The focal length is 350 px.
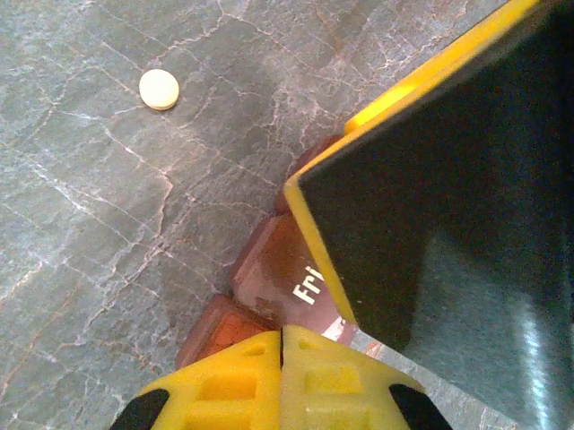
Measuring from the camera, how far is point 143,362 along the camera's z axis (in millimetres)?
106

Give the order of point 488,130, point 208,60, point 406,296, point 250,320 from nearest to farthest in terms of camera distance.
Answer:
point 488,130 → point 406,296 → point 250,320 → point 208,60

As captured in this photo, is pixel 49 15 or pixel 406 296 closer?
pixel 406 296

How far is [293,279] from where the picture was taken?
99mm

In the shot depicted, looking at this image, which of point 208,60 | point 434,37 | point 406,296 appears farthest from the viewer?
point 434,37

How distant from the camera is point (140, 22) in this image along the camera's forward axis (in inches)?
4.24

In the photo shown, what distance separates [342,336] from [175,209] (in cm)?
6.4

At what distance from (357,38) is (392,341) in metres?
0.112

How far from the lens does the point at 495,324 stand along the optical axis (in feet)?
0.152

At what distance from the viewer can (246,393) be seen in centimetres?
6.6

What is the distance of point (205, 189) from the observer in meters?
0.113

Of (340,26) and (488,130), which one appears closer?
(488,130)

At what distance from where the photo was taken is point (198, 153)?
0.112m

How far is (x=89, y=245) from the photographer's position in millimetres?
102

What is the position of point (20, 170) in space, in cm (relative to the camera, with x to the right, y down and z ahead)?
(-7.3, -1.3, 9.7)

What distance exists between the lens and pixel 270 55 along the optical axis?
4.76 inches

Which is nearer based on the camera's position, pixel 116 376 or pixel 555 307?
pixel 555 307

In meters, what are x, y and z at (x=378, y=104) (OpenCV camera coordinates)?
(0.027, -0.032, 0.099)

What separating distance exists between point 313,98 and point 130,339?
100 millimetres

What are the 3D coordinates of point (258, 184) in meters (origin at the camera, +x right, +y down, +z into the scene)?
(-0.008, -0.010, 0.119)

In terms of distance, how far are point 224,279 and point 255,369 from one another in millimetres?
51

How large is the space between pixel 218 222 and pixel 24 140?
0.192 feet

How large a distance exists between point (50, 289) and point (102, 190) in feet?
0.103
